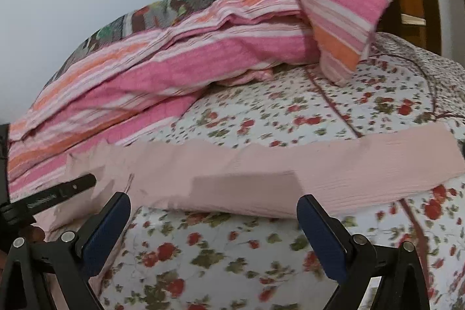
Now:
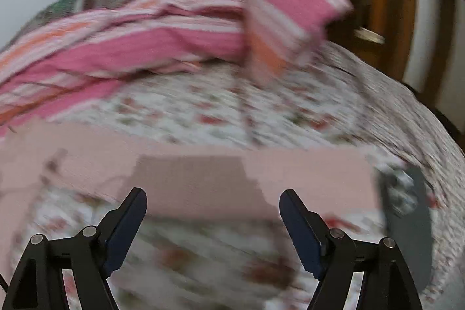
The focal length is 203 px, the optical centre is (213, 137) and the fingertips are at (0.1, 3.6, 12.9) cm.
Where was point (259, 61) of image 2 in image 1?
[333, 60]
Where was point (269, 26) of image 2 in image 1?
[336, 24]
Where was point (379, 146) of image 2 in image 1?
[456, 120]
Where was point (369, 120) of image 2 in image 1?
[440, 98]
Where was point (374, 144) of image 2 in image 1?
[452, 119]
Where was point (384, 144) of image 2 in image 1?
[459, 118]
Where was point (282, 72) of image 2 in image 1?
[355, 66]
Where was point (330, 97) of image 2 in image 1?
[401, 84]
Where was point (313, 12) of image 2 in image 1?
[373, 5]
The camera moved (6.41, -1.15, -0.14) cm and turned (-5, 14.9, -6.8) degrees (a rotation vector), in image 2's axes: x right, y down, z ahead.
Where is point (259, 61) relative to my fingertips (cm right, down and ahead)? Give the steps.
Same point in image 1: (333, 60)
Lens distortion: too large to triangulate
Estimated depth ~ 31.8 cm
Right of the camera ~ 7.7 cm
Down from the camera ~ -12.8 cm
From the fingertips = (right, down, depth) - fingertips = (7.7, -12.8, 31.8) - (0.1, 3.6, 12.9) = (7.6, -16.4, 18.9) cm
Between the fingers? no
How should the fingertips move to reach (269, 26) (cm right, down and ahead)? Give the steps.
Same point in image 1: (336, 24)
Lens distortion: too large to triangulate
Estimated depth ~ 26.6 cm
Right of the camera ~ 8.4 cm
Down from the camera ~ -17.0 cm
From the fingertips = (right, down, depth) - fingertips = (8.4, -17.0, 26.6) - (0.1, 3.6, 12.9) = (8.3, -20.6, 13.7) cm
Between the fingers? no
